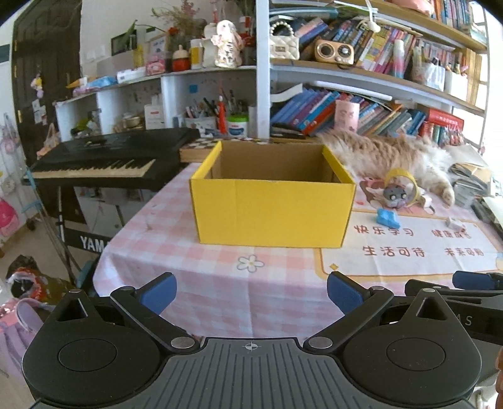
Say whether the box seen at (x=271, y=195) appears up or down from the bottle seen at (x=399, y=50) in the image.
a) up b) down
b
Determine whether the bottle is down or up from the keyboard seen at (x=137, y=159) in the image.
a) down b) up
b
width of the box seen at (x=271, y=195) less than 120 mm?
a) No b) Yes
a
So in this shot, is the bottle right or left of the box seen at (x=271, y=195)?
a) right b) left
a
